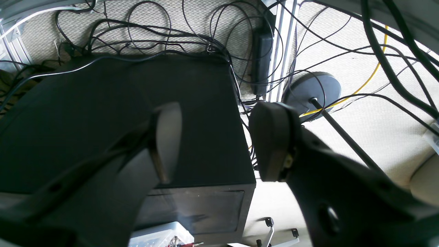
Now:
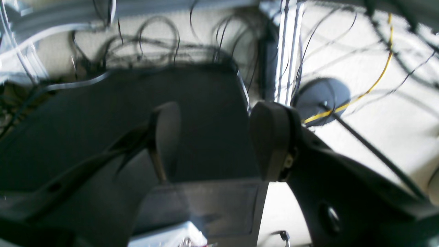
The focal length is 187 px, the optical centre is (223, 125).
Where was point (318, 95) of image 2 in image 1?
[309, 91]
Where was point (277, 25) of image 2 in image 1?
[274, 17]
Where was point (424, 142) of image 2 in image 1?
[407, 139]
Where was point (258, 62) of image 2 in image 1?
[252, 55]
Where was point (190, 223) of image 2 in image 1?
[177, 223]
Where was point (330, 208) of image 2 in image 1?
on the gripper
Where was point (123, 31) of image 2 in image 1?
[110, 15]
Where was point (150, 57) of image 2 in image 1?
[139, 45]
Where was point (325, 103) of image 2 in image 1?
[316, 99]
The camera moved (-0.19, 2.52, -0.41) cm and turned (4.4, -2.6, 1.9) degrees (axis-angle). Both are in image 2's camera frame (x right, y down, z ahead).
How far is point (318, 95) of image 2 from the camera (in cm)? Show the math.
In image 1: (309, 91)
Lens distortion: small
Without the rotation = (309, 91) rotated by (-4.4, 2.6, -1.9) degrees = (317, 102)
Disparity in y = 102 - 95 = 7 px, too small to triangulate
Depth ≈ 71.9 cm
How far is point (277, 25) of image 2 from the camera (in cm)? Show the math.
In image 1: (274, 17)
Lens distortion: small
Without the rotation = (274, 17) rotated by (-4.4, 2.6, -1.9) degrees = (278, 32)
Disparity in y = 32 - 25 = 7 px, too small to triangulate
Depth ≈ 54.6 cm
